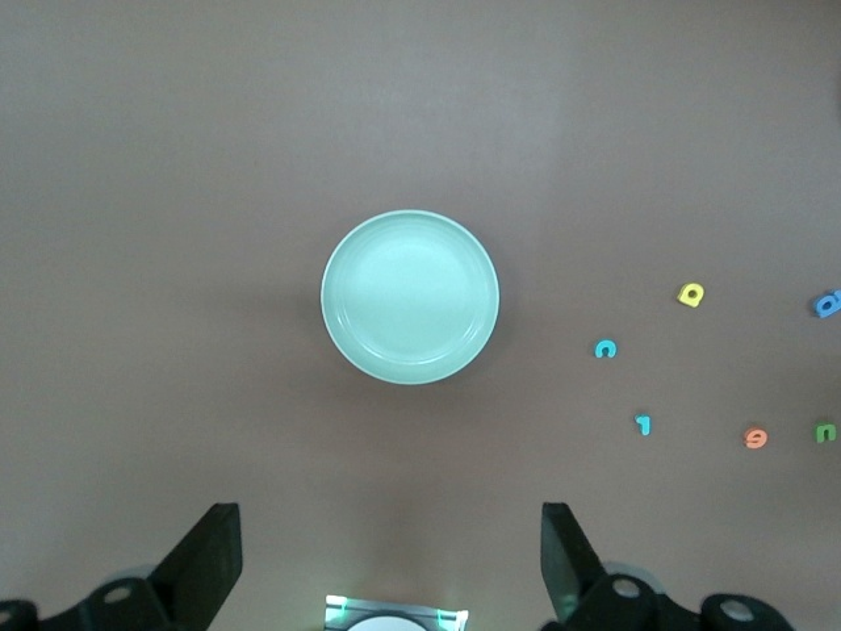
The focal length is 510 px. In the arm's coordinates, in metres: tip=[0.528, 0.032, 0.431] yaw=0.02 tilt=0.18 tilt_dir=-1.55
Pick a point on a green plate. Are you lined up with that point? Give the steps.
Green plate: pixel (410, 296)
Going straight down, the gripper lands at: (414, 274)
Error right in the image ≈ -0.006 m
Error up in the image ≈ -0.026 m
Image right, in the arm's axes = (cos(yaw), sin(yaw)) = (cos(0.02), sin(0.02)) = (1.000, 0.020)
Image up, in the arm's axes = (-sin(yaw), cos(yaw)) = (-0.020, 1.000)
Move = error right · image right + error up · image up = -0.006 · (1.000, 0.020) + (-0.026) · (-0.020, 1.000) = (-0.005, -0.026) m
Target = tip + move = (0.528, 0.032) + (-0.005, -0.026) = (0.523, 0.006) m
Distance to move = √((-0.005)² + (-0.026)²) = 0.026 m
Lined up (within 0.02 m)? 0.026 ≥ 0.02, so no
